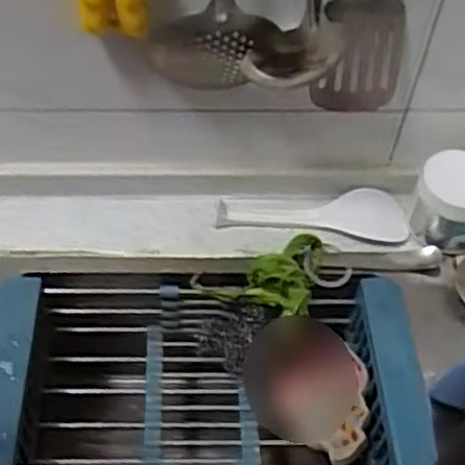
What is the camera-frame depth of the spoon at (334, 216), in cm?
70.4
